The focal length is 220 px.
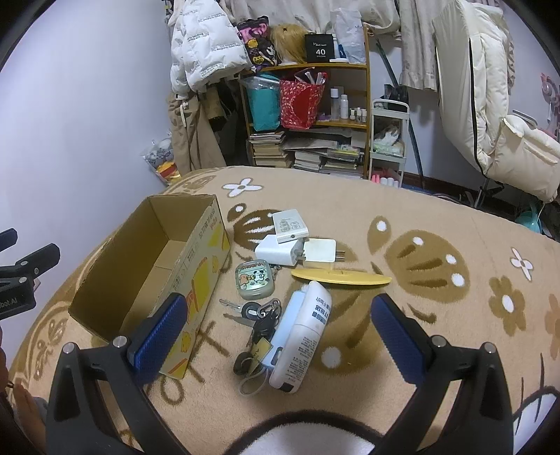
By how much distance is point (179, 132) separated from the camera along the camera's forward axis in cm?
106.3

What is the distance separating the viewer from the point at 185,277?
0.229 metres

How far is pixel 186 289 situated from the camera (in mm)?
232

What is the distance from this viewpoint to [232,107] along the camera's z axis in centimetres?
118.1

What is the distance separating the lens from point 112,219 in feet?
3.372

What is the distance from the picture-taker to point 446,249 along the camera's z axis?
0.994 ft

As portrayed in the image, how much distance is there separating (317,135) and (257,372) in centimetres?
118.6

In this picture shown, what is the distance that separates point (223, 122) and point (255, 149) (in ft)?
0.924

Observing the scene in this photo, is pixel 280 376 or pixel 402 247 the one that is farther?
pixel 402 247

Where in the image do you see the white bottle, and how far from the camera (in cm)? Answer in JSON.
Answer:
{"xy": [304, 338], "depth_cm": 21.8}

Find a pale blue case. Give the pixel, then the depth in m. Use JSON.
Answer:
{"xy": [285, 329], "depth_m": 0.239}

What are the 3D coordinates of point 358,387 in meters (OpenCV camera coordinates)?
(0.090, 0.176, 0.187)

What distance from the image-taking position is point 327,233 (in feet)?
1.242

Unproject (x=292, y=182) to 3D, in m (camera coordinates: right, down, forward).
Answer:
(0.033, -0.124, 0.530)

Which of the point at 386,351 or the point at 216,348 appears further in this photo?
the point at 216,348

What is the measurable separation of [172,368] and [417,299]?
0.334 m

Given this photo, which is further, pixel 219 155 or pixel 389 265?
pixel 219 155

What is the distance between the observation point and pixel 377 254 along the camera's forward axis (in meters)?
0.325

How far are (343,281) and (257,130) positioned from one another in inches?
41.37
